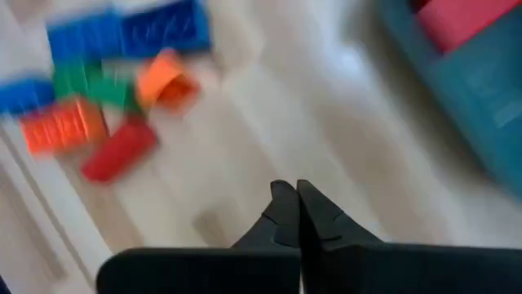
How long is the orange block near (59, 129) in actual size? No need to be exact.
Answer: Roughly 68 mm
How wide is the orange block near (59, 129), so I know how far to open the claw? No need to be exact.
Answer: Roughly 37 mm
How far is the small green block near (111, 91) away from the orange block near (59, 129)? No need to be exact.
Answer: Roughly 65 mm
